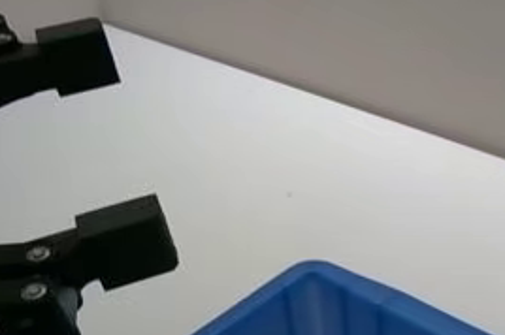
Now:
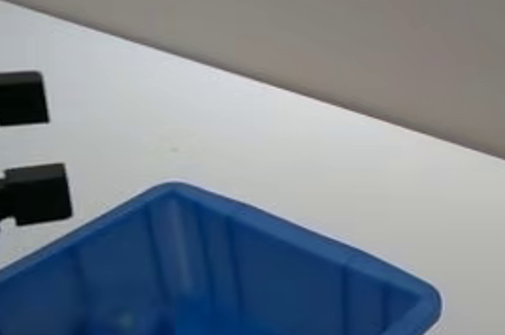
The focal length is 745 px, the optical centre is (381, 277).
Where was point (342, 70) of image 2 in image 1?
[475, 107]
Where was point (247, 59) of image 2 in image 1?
[369, 93]
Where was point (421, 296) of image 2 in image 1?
out of view
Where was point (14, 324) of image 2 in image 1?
out of view
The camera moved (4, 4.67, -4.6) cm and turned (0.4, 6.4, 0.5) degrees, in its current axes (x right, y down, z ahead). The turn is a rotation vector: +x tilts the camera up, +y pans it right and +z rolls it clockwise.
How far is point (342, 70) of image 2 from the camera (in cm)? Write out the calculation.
Match in image 1: (475, 107)
Lens distortion: small
Without the rotation = (475, 107) rotated by (-0.4, -6.4, -0.5) degrees = (390, 113)
Parallax in x = 390 − 342 = 48 px
Pixels from centre = 390 − 381 = 9 px
Depth = (focal length × move right − pixels from centre × move ahead) / parallax = (745 × 4 − 9 × (-4.6)) / 48 = (2980 − (-41.4)) / 48 = 3021.4 / 48 = 62.9 cm
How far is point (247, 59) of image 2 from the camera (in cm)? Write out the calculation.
Match in image 1: (369, 93)
Lens distortion: small
Without the rotation = (369, 93) rotated by (-0.4, -6.4, -0.5) degrees = (284, 98)
Parallax in y = 98 − 59 = 39 px
Pixels from centre = 98 − 277 = -179 px
Depth = (focal length × move down − pixels from centre × move ahead) / parallax = (745 × 4.67 − (-179) × (-4.6)) / 39 = (3479.15 − 823.4) / 39 = 2655.75 / 39 = 68.1 cm
